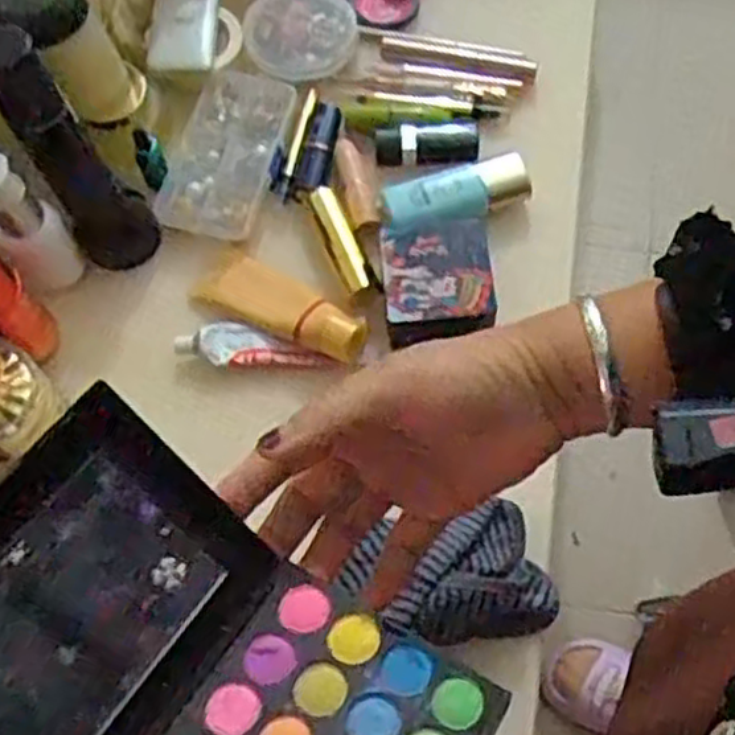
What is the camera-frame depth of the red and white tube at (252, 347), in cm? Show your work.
Edge pixels: (177, 353), (315, 353)
True size parallel to the image plane ≈ 8.8 cm
Size in pixels = 315 − 177 = 138 px
Focal length ≈ 920 px
Depth = focal length × true size ÷ size in pixels = 920 × 8.8 ÷ 138 = 58.7 cm
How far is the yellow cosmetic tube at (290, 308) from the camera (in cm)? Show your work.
Edge pixels: (208, 271), (363, 345)
True size parallel to the image plane ≈ 10.9 cm
Size in pixels = √((363 − 208)² + (345 − 271)²) = 172 px
Depth = focal length × true size ÷ size in pixels = 920 × 10.9 ÷ 172 = 58.3 cm
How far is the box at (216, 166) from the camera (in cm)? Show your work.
Edge pixels: (253, 74), (193, 235)
True size parallel to the image plane ≈ 11.7 cm
Size in pixels = √((253 − 193)² + (235 − 74)²) = 172 px
Depth = focal length × true size ÷ size in pixels = 920 × 11.7 ÷ 172 = 62.6 cm
